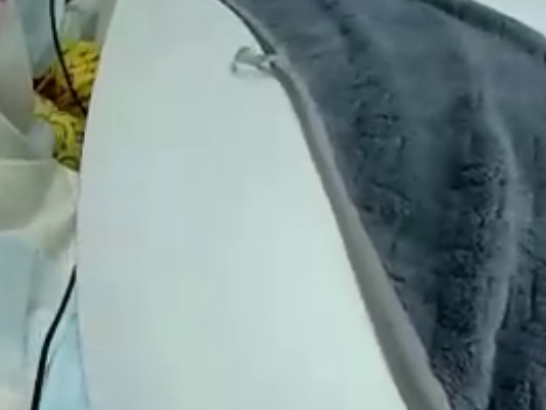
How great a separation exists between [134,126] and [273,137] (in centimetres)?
9.1

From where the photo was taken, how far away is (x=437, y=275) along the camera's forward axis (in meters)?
0.17

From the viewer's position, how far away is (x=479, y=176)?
0.21 metres

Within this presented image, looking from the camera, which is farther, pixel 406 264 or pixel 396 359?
pixel 406 264

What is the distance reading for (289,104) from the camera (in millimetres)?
280

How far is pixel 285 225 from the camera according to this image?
0.20 metres

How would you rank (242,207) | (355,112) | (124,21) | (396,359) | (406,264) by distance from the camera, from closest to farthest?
(396,359) < (406,264) < (242,207) < (355,112) < (124,21)

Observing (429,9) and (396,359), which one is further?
(429,9)

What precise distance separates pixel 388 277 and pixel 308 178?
2.86 inches

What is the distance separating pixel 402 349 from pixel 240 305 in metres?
0.07

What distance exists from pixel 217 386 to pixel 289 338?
3.4 centimetres

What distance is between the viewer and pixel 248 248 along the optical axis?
0.634 ft

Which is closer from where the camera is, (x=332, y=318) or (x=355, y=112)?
(x=332, y=318)

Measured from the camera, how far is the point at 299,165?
0.23 metres

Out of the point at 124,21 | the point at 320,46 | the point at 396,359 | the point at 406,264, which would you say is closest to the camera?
the point at 396,359

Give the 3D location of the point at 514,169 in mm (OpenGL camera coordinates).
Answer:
(133, 24, -218)

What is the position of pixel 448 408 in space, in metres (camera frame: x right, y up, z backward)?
(0.061, -0.074, -0.135)

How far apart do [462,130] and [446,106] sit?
0.03 m

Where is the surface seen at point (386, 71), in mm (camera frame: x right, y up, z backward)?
(75, 98, -296)

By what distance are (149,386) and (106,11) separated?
3.667 feet

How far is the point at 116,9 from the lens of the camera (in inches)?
17.58

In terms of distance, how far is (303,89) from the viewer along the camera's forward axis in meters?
0.29

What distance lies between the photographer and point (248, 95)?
0.29m
